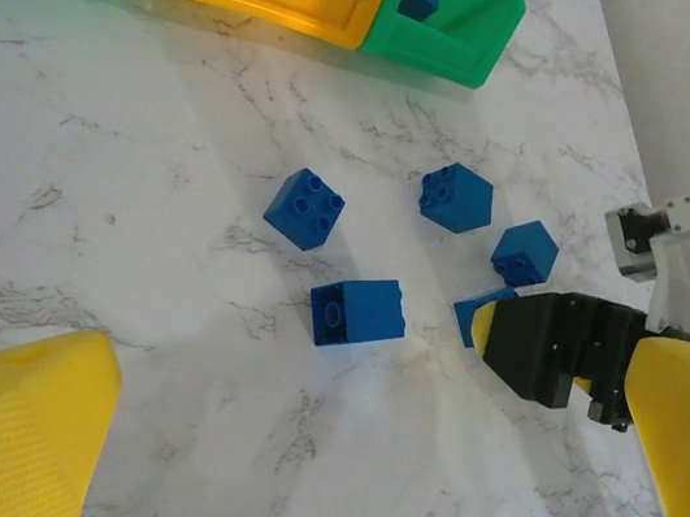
teleop check: sideways distance from claw to the blue brick seen at (356, 312)? No need to be exact.
Left by 1 cm
With 6.4 cm more along my pointing direction, would I still be short of the blue brick seen at (356, 312)?
A: Yes
B: No
A
